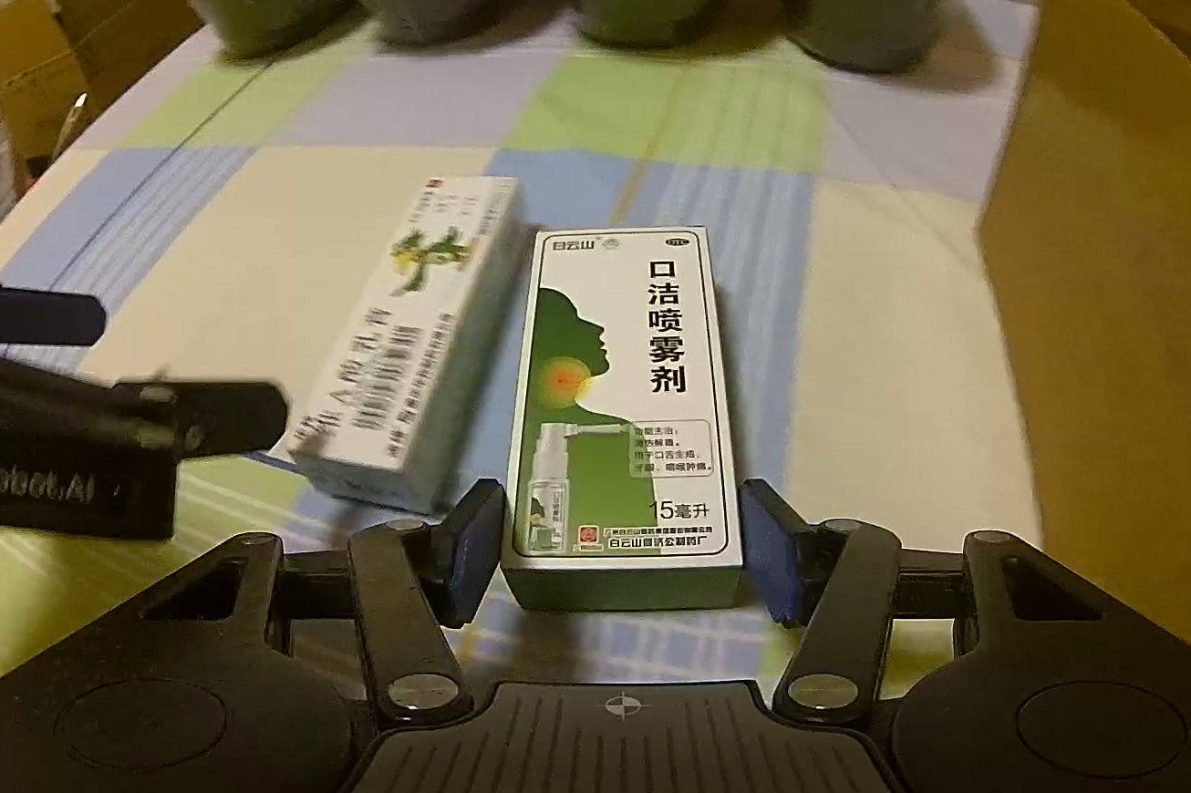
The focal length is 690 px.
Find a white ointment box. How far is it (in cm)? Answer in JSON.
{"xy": [418, 329], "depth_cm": 20.0}
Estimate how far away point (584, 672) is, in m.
0.156
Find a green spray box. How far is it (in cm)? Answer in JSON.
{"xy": [631, 396], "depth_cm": 15.6}
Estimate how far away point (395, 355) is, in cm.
19.4
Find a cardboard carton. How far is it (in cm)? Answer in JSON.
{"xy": [1171, 338], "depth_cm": 11.0}
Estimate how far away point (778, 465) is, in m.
0.193
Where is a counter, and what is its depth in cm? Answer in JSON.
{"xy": [213, 221], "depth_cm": 29.0}
